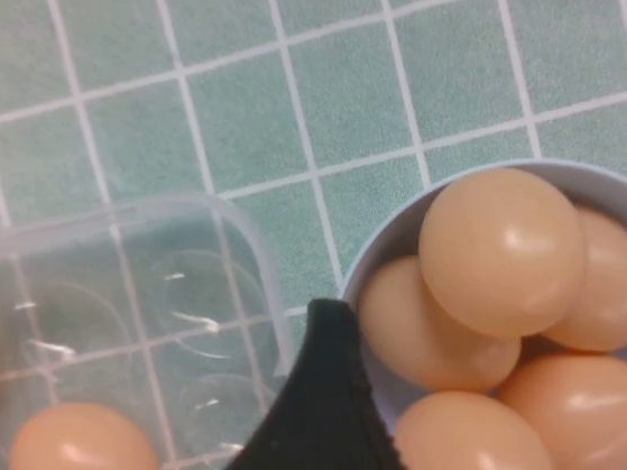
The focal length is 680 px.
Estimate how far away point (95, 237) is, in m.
0.252
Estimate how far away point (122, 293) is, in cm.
25.1
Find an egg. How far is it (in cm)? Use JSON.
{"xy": [80, 443], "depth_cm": 22.5}
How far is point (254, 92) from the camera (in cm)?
24.3
